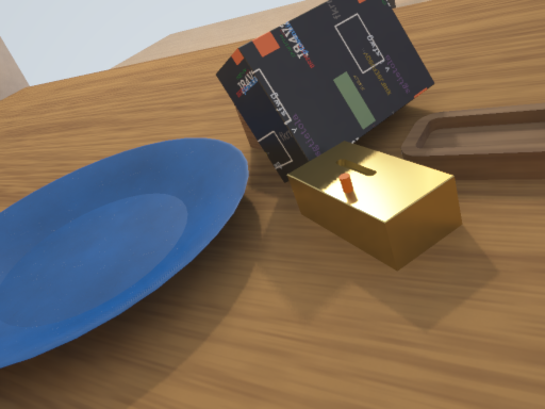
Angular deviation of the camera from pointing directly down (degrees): 61 degrees
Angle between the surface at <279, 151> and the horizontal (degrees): 90 degrees
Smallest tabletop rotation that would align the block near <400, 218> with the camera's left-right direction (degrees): 59 degrees
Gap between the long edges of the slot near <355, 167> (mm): 6 mm
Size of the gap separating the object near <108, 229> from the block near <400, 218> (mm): 28 mm
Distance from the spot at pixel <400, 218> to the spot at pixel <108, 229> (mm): 232 mm
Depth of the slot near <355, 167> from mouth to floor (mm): 4 mm
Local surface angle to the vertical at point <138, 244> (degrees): 90 degrees
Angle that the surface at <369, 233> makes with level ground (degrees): 90 degrees
